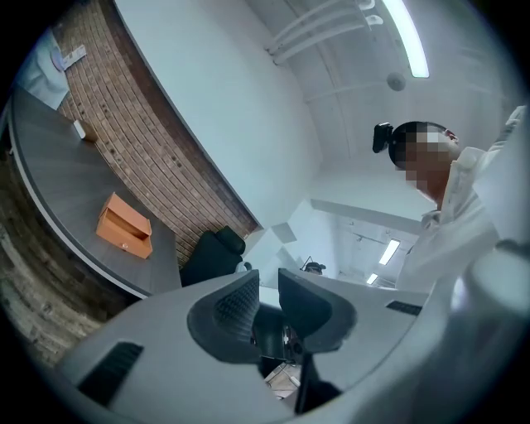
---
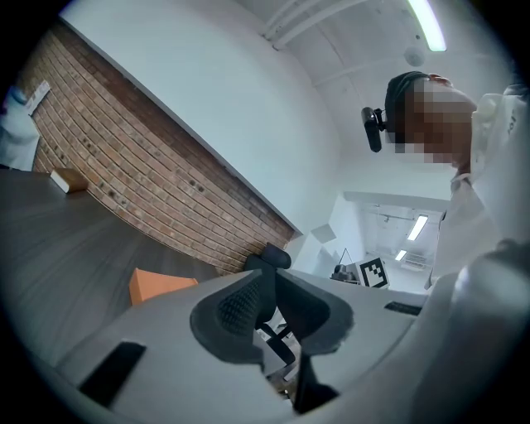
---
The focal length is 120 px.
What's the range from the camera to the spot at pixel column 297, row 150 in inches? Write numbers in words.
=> Forty-three inches
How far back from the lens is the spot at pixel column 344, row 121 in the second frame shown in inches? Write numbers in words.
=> Fifty-five inches
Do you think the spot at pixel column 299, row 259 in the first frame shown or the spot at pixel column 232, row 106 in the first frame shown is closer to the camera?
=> The spot at pixel column 232, row 106 in the first frame shown
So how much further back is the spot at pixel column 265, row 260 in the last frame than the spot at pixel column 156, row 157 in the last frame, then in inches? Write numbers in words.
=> Eighteen inches
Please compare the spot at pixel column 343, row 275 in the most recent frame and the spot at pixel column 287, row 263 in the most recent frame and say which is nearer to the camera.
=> The spot at pixel column 343, row 275 in the most recent frame
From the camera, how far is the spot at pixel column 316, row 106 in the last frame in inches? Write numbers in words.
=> Forty-eight inches
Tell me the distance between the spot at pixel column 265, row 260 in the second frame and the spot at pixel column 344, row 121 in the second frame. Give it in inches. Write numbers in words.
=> Eighty-three inches
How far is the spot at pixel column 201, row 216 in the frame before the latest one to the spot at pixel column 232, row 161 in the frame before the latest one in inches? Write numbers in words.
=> Twenty-three inches
